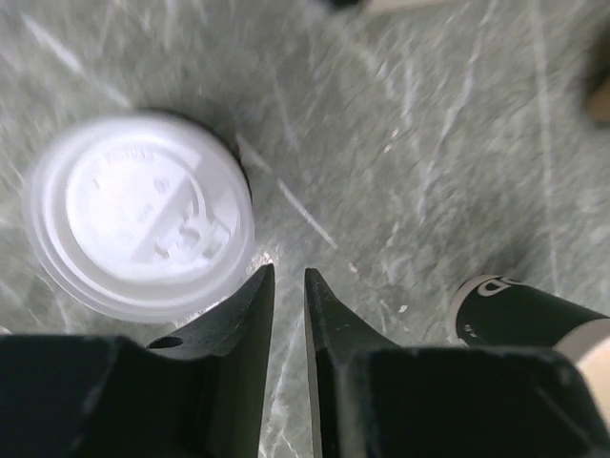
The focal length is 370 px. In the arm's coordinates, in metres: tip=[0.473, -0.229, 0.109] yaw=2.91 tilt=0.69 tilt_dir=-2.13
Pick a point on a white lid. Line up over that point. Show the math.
White lid: at (138, 207)
Spot straight below the gripper: (258, 226)
Error right in the picture ~ -0.060 m
Error up in the picture ~ 0.023 m
Picture right, in the arm's axes = (cos(yaw), sin(yaw)) = (cos(2.91), sin(2.91)) = (-0.973, 0.230)
Picture up, in the arm's axes = (-sin(yaw), cos(yaw)) = (-0.230, -0.973)
Move = error right * picture right + error up * picture up = -0.060 * (-0.973, 0.230) + 0.023 * (-0.230, -0.973) = (0.053, -0.036) m
Target = tip + move = (0.473, -0.229) + (0.053, -0.036) = (0.526, -0.265) m
Length of the move = sqrt(0.053**2 + (-0.036)**2) = 0.064 m
Lined up before moving (within 0.02 m)? 0.064 >= 0.02, so no
